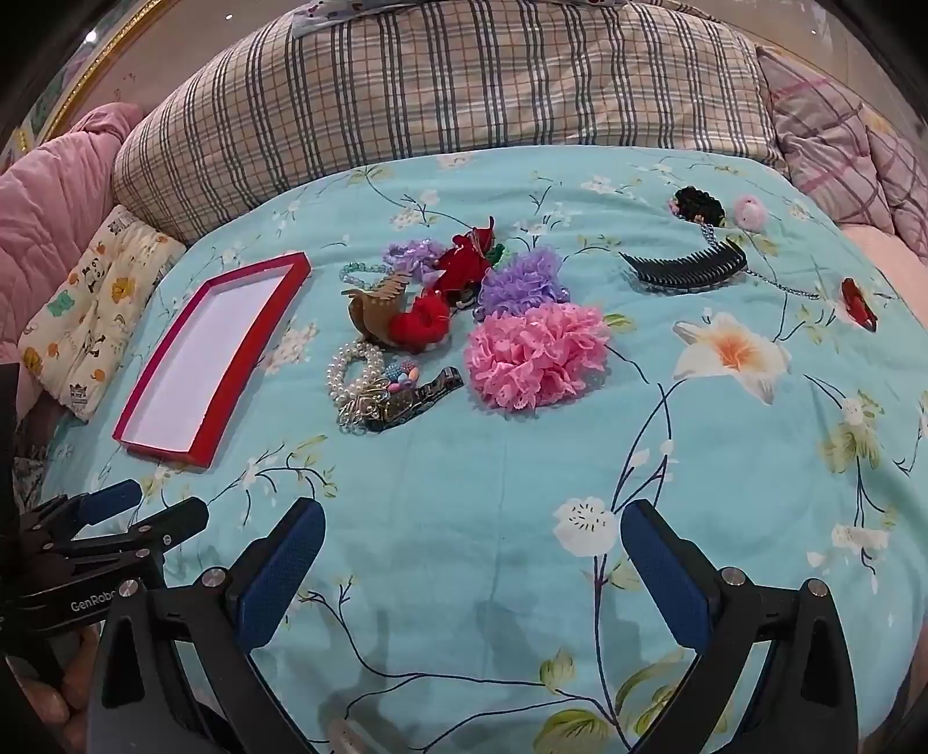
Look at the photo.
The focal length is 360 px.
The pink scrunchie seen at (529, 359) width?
8.6 centimetres
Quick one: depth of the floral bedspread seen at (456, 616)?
14.8 centimetres
